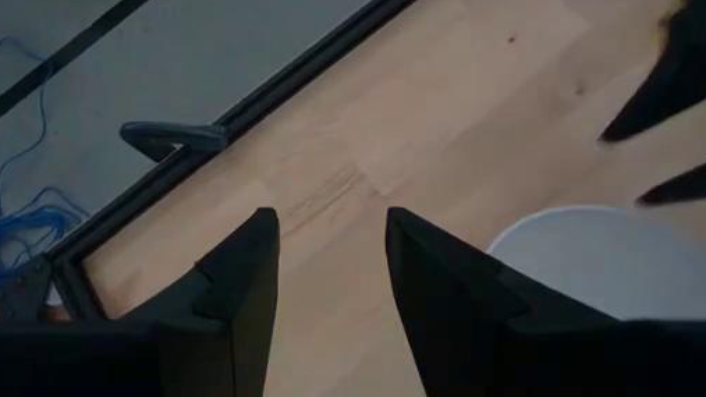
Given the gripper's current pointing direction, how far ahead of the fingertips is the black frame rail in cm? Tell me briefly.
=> Looks like 29.1 cm.
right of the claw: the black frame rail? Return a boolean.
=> false
